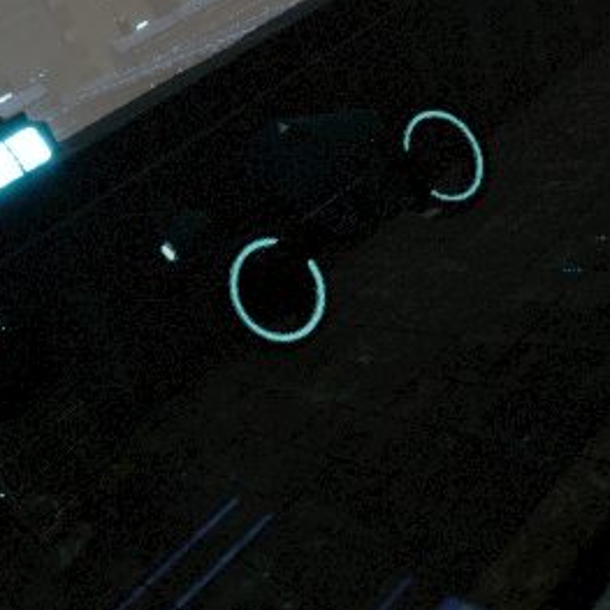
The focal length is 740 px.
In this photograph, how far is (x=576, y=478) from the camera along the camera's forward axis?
3.62m

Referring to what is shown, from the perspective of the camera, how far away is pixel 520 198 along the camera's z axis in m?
6.61

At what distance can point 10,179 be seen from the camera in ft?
15.8

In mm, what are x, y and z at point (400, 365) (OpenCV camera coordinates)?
(565, 401, 5015)

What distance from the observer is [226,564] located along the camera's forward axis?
389 cm

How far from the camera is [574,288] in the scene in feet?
16.7

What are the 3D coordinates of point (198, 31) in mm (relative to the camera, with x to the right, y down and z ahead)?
(-8296, -20156, 54908)

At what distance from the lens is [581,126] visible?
7.52 meters

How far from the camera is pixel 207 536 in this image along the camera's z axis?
4.14 meters

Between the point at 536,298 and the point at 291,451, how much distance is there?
1891mm

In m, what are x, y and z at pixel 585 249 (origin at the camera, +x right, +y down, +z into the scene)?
(1.82, -0.36, 5.47)

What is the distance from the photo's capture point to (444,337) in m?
5.12

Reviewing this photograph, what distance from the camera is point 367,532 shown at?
377cm
